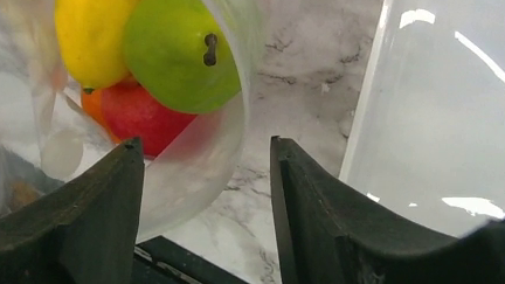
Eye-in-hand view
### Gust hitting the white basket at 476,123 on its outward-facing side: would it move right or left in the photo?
left

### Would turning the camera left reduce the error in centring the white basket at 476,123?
no

